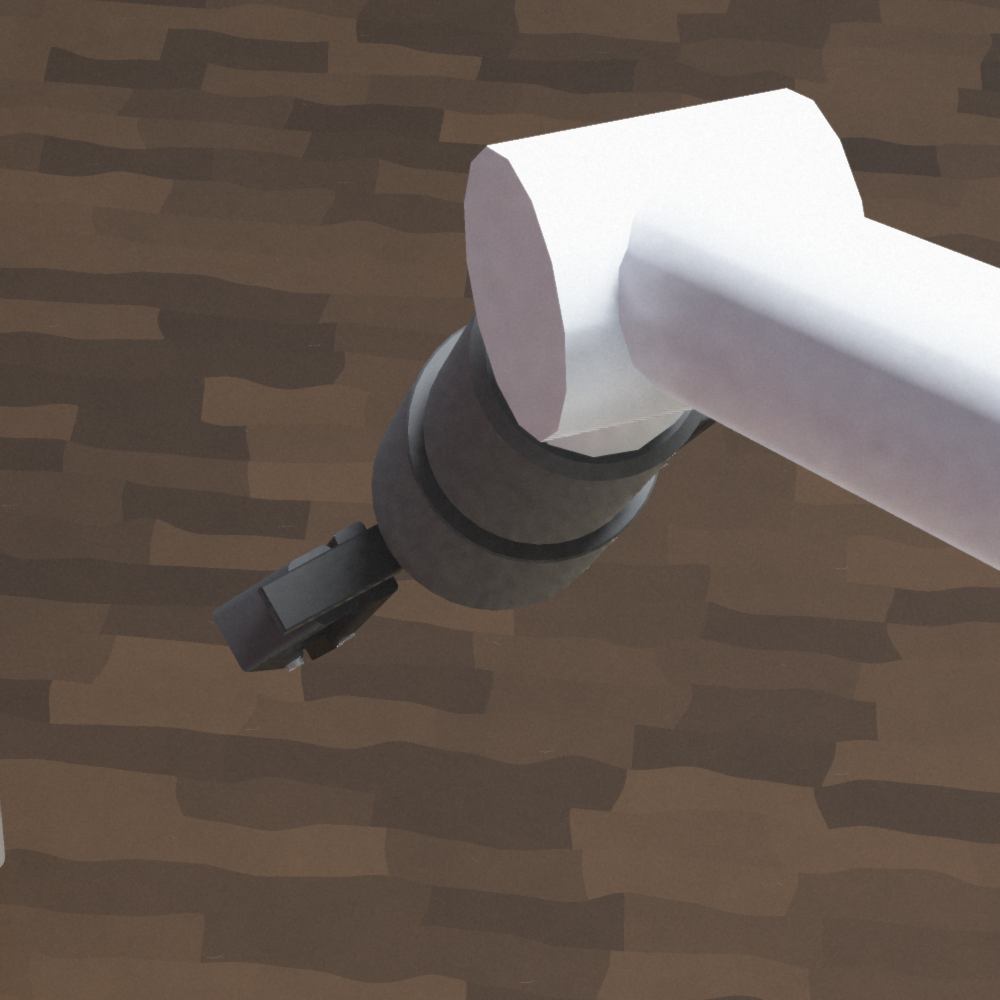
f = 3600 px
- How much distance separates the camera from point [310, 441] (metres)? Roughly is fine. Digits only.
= 2.5
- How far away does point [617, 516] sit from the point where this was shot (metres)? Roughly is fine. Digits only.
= 0.8
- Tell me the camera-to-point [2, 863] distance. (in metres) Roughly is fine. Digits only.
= 2.2
